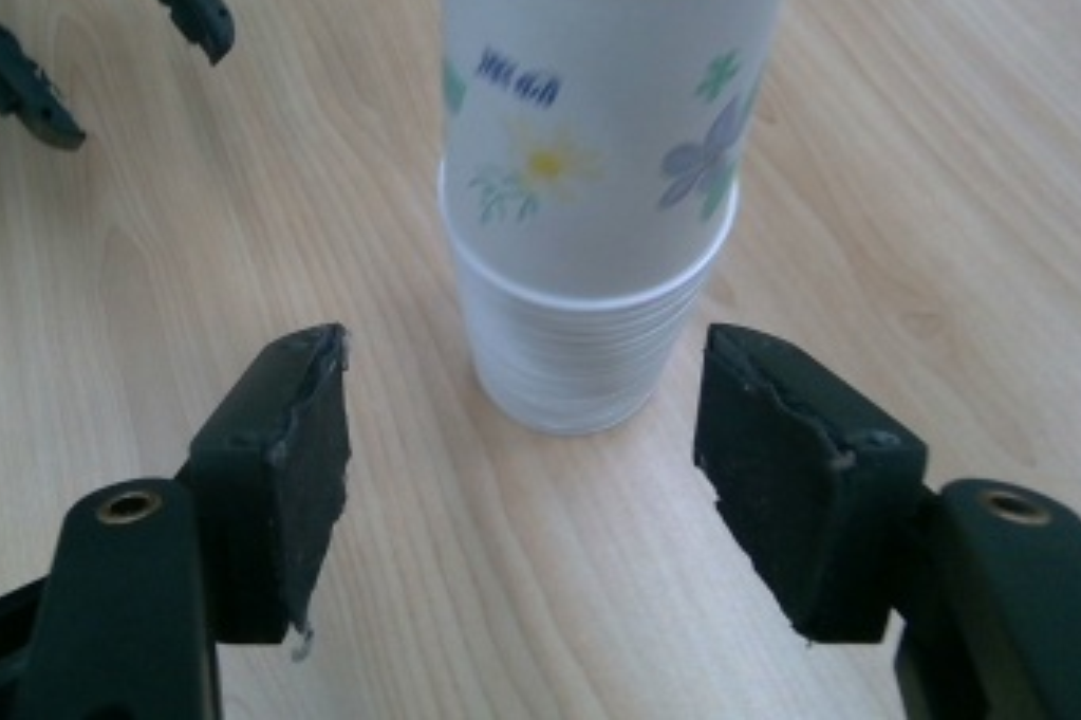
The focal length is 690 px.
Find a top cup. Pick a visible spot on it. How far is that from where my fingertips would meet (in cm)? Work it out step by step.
Where the fingertips would meet: at (522, 379), depth ≈ 11.2 cm
Top cup: at (607, 49), depth ≈ 10.1 cm
Forward = object depth − fingertip depth = 10.1 − 11.2 = -1.1 cm
Right of the fingertips ≈ 1.2 cm
Down from the fingertips ≈ -4.9 cm
Total distance = √(forward² + right² + down²) = √((-1.1)² + 1.2² + (-4.9)²) = 5.2 cm
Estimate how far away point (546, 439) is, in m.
0.25
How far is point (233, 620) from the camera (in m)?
0.07
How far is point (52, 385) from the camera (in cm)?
28.0
